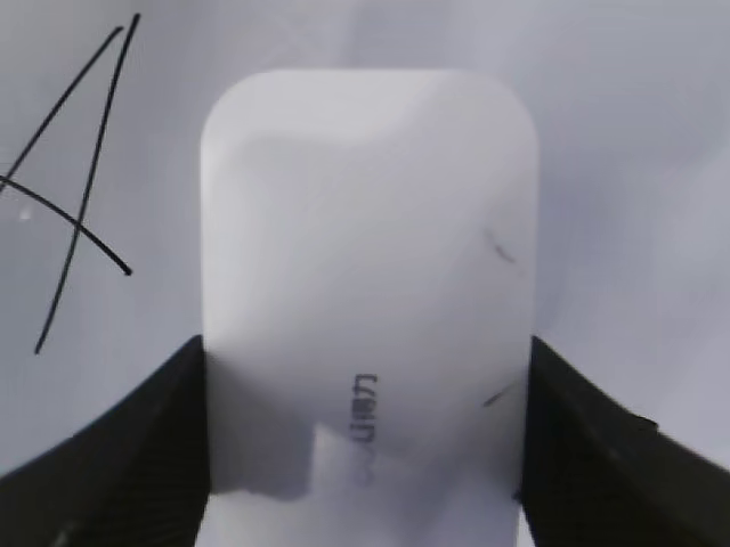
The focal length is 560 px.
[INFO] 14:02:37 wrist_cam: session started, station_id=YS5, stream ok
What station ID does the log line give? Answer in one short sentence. The station ID is YS5.
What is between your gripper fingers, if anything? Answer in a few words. a white rounded block, likely an eraser
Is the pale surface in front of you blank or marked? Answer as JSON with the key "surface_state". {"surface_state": "marked"}
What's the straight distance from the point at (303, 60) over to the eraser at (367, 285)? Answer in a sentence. The distance separating the point at (303, 60) and the eraser at (367, 285) is roughly 12.7 centimetres.
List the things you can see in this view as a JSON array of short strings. ["white rounded block with printed lettering", "black gripper fingers", "pale surface", "black pen strokes"]
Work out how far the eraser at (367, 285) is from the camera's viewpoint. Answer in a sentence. From the lens, the eraser at (367, 285) is about 10.0 centimetres away.
